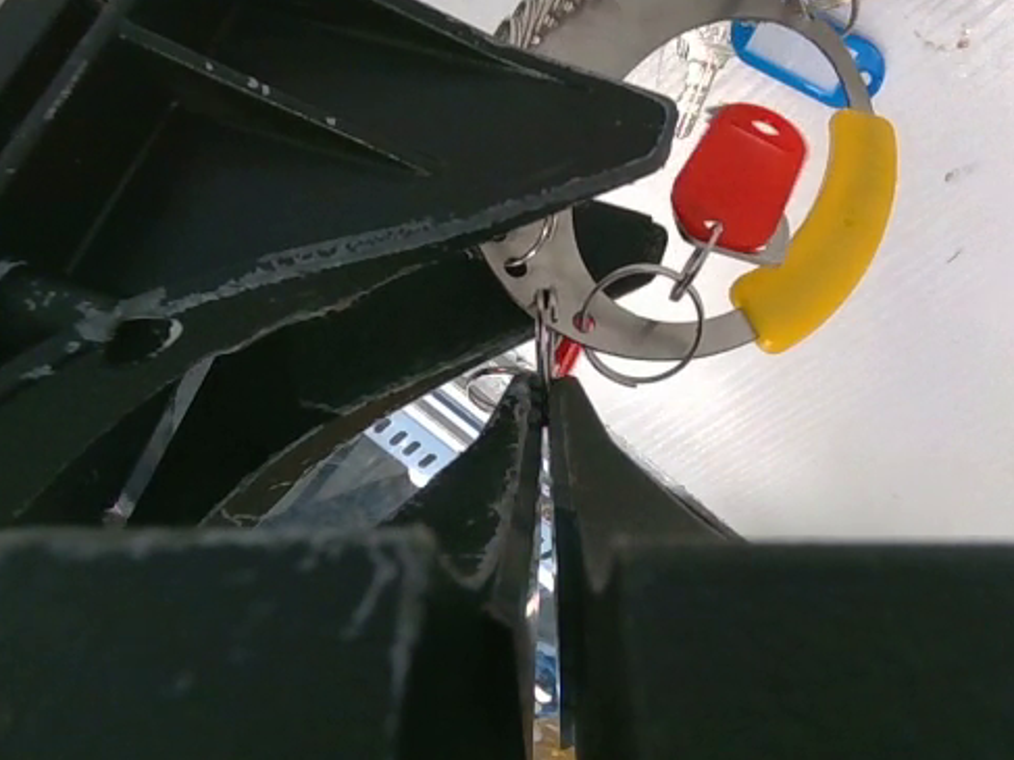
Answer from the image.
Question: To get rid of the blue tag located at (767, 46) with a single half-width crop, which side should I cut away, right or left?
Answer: right

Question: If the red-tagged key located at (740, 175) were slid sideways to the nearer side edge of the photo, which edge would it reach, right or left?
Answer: right

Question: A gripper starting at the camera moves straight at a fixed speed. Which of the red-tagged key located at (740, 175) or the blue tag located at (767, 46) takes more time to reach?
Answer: the blue tag

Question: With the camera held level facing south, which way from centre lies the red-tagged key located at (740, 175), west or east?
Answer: west

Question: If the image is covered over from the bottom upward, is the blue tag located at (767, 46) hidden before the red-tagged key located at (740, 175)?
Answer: no

